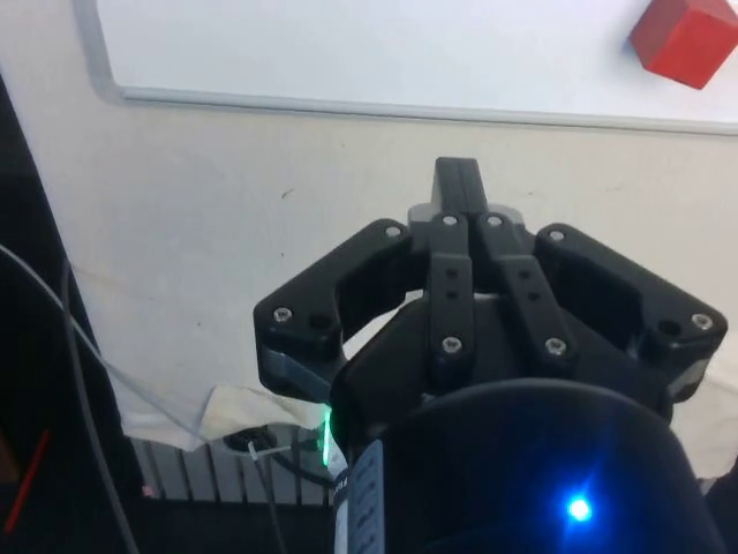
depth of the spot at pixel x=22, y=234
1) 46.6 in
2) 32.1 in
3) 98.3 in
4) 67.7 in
2)
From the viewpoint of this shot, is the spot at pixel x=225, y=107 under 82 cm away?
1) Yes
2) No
1)
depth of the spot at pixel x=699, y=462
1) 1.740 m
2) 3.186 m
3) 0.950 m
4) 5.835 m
3)
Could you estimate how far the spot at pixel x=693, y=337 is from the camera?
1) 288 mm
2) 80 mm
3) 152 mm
3)
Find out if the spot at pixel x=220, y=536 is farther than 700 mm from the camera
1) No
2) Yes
2)
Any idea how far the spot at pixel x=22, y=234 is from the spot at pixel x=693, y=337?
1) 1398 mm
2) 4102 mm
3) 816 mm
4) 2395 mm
3)
